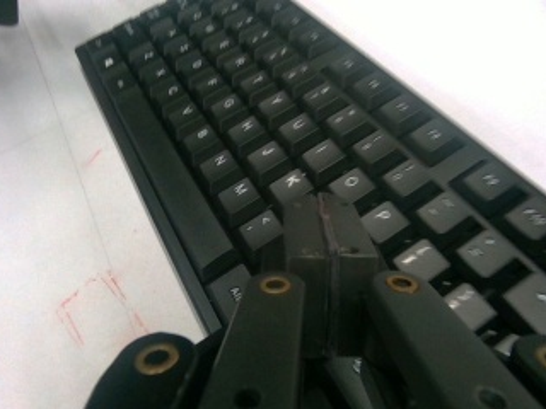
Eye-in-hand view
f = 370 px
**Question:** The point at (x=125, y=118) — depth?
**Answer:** 19.0 cm.

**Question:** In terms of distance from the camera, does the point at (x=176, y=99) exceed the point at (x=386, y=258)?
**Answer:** Yes.

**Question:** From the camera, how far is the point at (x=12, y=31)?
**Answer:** 28.3 cm.

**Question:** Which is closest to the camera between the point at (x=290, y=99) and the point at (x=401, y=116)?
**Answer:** The point at (x=401, y=116).

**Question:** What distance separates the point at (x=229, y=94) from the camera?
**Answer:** 18.2 cm.

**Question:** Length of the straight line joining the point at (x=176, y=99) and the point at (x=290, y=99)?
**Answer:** 5.8 cm.

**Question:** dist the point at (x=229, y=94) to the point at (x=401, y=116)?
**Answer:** 8.2 cm.

